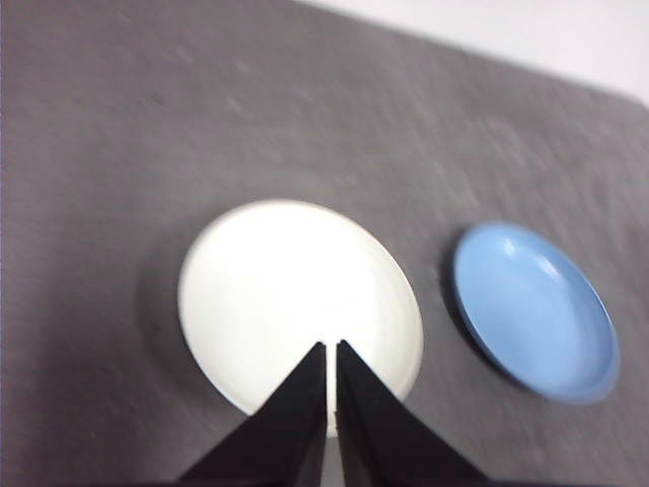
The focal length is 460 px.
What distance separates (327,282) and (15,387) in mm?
235

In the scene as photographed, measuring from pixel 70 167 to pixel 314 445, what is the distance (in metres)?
0.362

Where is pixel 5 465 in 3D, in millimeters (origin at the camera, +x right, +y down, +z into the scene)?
(-183, 124, 256)

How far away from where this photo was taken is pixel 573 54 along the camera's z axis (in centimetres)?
87.1

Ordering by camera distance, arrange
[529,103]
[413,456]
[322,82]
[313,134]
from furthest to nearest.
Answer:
1. [529,103]
2. [322,82]
3. [313,134]
4. [413,456]

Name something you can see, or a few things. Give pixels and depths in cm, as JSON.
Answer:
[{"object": "blue plate", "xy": [532, 309], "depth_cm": 49.8}, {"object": "white plate", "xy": [295, 294], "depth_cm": 39.2}]

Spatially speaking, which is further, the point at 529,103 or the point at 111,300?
the point at 529,103

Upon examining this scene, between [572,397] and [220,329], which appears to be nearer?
[220,329]

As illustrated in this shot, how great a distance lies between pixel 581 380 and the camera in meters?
0.457

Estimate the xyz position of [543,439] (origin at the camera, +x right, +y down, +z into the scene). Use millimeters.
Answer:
(189, 175, 415)

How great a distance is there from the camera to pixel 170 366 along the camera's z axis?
32.2 cm

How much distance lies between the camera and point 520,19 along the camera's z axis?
792mm

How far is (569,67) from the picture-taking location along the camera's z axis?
0.897 meters

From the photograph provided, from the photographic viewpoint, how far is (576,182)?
2.302 ft

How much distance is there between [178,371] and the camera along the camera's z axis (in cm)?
32.2

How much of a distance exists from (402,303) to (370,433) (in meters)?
0.344

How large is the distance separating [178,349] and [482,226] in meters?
0.346

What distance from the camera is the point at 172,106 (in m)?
0.455
